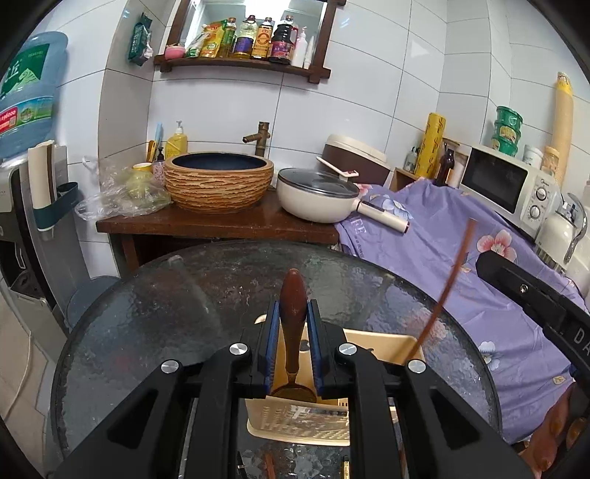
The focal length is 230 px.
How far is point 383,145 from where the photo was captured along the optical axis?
1.048 m

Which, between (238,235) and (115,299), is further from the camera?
(238,235)

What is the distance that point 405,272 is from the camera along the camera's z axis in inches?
25.34

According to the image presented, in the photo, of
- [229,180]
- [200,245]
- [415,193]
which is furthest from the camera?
[415,193]

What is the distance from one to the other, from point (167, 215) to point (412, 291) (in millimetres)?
723

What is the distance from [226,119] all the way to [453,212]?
1.039m

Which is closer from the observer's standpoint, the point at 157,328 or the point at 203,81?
the point at 157,328

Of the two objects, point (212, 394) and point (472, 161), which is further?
point (472, 161)

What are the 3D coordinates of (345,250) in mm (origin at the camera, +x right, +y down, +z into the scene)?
(162, 9, 708)

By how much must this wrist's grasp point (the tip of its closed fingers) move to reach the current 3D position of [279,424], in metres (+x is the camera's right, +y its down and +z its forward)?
(-0.013, 0.123, 0.026)

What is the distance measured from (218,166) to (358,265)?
65.9cm

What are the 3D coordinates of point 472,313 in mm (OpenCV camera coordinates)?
(531, 197, 500)

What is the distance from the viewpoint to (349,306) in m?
0.433

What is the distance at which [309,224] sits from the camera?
2.372 ft

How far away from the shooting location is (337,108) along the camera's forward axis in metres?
0.911

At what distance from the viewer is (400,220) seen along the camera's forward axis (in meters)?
0.658

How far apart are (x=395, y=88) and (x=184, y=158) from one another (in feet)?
3.534

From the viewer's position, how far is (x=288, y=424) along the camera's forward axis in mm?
150

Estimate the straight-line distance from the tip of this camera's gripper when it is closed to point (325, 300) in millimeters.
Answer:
319

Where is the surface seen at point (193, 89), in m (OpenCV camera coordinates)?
(-0.440, -0.692, 0.733)

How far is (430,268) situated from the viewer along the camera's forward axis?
63.2 centimetres

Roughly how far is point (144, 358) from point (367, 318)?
0.392m

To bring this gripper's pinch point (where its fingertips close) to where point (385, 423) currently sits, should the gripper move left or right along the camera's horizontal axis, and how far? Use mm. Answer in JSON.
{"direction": "right", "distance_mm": 24}

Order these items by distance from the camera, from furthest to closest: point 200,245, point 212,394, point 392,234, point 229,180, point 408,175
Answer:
point 408,175
point 392,234
point 229,180
point 200,245
point 212,394

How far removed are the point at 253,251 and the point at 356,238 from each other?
1.152ft

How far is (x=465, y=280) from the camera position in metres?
0.571

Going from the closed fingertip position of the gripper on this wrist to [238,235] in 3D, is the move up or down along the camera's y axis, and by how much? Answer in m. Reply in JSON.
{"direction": "up", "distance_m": 0.071}
